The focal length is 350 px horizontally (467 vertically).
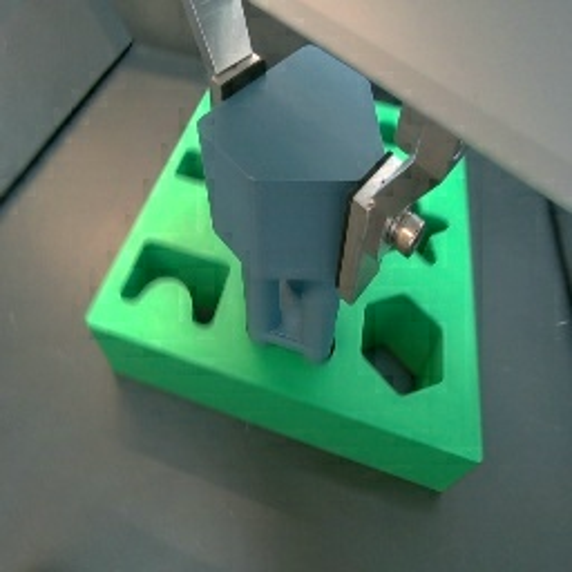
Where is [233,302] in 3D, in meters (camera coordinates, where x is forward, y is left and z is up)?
(0.215, 0.028, -0.008)

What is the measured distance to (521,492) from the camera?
8.65 inches

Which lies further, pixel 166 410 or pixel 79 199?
pixel 79 199

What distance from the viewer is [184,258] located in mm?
238

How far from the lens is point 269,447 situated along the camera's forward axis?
22.6 centimetres

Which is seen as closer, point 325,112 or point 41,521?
point 325,112

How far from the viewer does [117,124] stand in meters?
0.371

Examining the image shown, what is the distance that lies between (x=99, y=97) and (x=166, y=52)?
0.100 meters

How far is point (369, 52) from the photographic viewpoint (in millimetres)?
75

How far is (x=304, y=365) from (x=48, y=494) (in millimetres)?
165

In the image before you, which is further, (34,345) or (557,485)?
(34,345)

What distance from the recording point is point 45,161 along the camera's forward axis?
1.111ft

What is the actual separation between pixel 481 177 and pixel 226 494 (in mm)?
335

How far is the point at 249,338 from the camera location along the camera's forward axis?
0.204 m

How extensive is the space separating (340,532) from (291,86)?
186 mm

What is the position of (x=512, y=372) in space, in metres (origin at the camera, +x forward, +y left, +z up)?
(0.258, -0.175, -0.048)

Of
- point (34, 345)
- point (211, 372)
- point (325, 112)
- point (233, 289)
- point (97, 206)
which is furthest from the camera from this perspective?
point (97, 206)

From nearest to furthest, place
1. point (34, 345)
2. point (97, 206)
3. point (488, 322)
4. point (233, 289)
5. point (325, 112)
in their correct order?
point (325, 112)
point (233, 289)
point (34, 345)
point (488, 322)
point (97, 206)

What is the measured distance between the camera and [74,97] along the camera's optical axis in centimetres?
37.5

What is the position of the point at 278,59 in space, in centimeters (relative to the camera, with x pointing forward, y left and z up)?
(41.8, 0.2, 20.5)

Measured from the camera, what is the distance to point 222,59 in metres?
0.140

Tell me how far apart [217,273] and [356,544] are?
152 mm

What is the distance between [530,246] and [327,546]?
27.3 centimetres
